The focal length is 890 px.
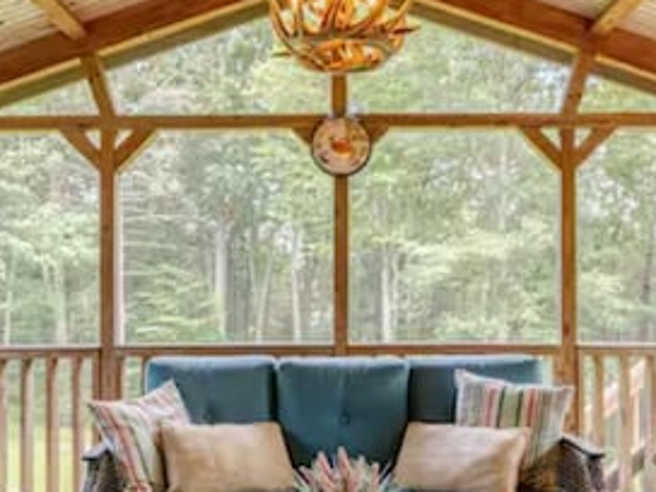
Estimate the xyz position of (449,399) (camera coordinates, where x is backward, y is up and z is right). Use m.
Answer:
(-3.88, -0.67, 0.54)

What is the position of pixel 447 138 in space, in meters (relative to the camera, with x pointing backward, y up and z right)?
(-5.47, 0.65, 0.73)

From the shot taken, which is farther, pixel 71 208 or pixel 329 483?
pixel 71 208

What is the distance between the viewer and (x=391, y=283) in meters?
5.34

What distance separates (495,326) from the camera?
5347 millimetres

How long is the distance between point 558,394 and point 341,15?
1.82m

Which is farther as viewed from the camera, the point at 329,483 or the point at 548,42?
the point at 548,42

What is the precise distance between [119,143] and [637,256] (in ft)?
10.5

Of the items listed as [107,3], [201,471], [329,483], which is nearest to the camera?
[329,483]

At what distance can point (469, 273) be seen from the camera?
5.37m

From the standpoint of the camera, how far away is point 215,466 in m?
3.58

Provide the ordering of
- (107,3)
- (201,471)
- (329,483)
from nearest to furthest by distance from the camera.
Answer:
(329,483)
(201,471)
(107,3)

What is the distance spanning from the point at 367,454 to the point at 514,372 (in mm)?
751

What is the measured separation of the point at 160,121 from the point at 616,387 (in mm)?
3155

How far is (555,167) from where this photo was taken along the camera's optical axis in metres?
5.30

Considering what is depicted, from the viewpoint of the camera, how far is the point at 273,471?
3.67 meters

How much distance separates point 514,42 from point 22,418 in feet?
12.1

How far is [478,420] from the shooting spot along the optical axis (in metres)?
3.71

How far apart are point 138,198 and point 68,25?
41.7 inches

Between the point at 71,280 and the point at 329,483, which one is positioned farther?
the point at 71,280

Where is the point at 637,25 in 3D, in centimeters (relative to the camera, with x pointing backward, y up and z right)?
(-517, 127, 180)

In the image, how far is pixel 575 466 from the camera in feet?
11.5

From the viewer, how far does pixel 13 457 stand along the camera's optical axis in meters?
5.56
